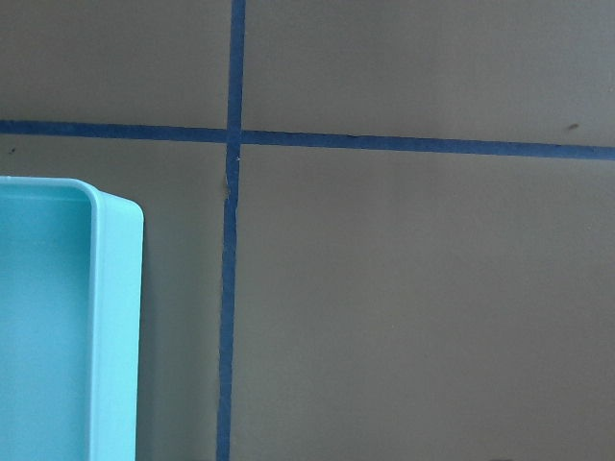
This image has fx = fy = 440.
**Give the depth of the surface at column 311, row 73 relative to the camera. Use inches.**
13.1 inches

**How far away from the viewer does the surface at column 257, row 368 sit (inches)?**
13.3 inches

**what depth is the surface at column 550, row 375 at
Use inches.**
13.7 inches

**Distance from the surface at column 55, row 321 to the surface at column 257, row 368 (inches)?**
6.0 inches

